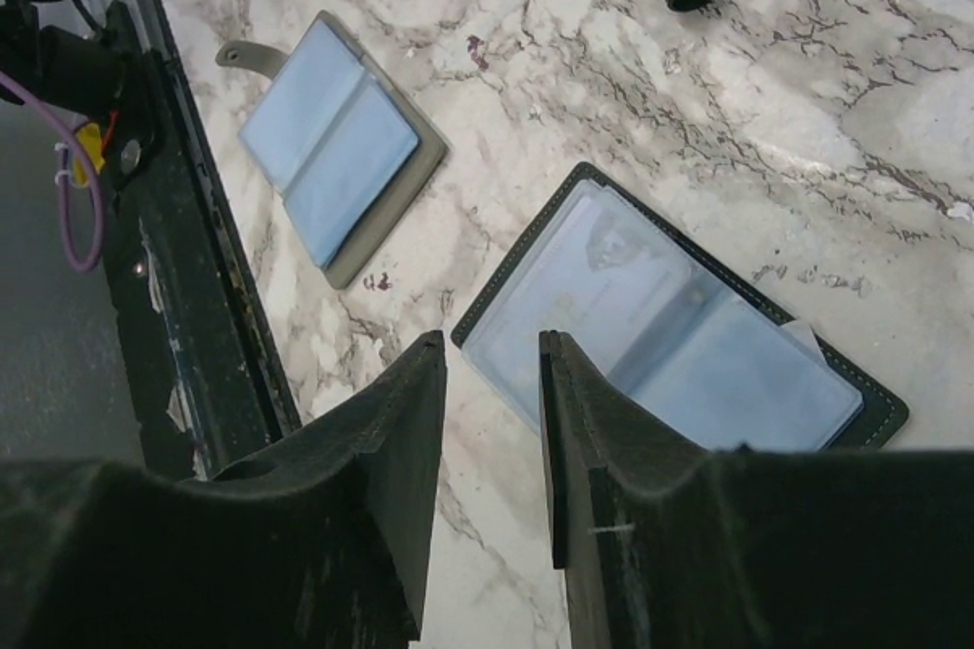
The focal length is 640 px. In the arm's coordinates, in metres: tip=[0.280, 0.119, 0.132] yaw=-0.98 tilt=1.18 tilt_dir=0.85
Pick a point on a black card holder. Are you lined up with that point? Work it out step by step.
Black card holder: at (677, 334)
Spot straight below the gripper: (661, 372)
Gap right in the image ≈ 0.008 m
Gap up in the image ≈ 0.014 m
Image right, in the arm's axes = (cos(yaw), sin(yaw)) = (cos(-0.98), sin(-0.98)) = (0.557, -0.830)
Image up, in the arm's axes = (-sin(yaw), cos(yaw)) = (0.830, 0.557)
Move = gap right · image right + gap up · image up = 0.008 · (0.557, -0.830) + 0.014 · (0.830, 0.557) = (0.016, 0.001) m
New position = tip + move = (0.280, 0.119) + (0.016, 0.001) = (0.296, 0.120) m
Distance to move = √(0.016² + 0.001²) = 0.016 m
Lined up (within 0.02 m)? 0.016 < 0.02, so yes
